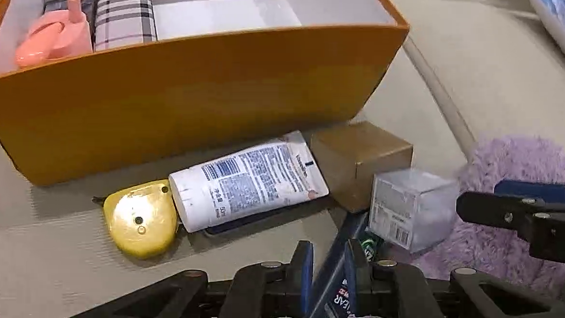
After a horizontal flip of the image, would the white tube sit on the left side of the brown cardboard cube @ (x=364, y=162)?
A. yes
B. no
B

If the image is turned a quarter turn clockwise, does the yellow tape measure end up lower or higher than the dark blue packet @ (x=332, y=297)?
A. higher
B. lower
A

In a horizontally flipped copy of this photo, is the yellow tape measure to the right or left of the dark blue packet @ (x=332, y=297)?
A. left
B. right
B

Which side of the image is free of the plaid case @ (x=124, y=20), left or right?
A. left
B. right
B

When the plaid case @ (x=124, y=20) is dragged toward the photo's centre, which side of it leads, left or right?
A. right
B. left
A

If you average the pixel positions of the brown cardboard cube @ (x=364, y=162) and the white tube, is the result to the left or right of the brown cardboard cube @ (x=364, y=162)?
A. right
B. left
B

